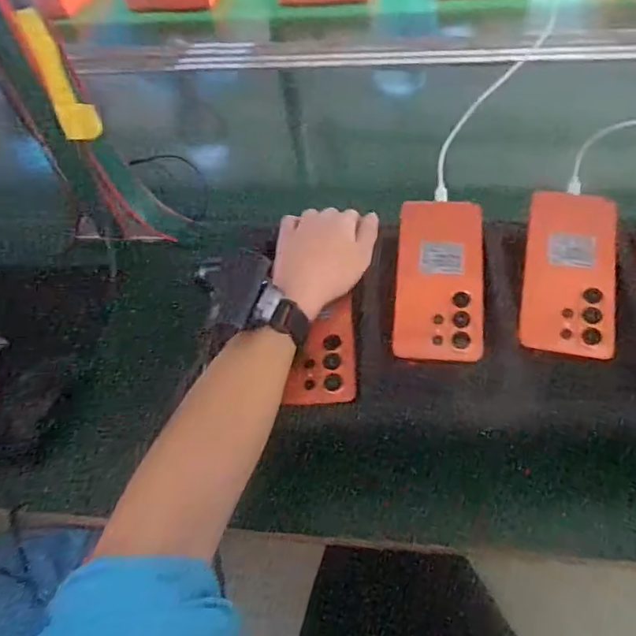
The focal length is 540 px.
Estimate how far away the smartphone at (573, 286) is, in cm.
48.7
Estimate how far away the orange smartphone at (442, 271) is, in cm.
49.9
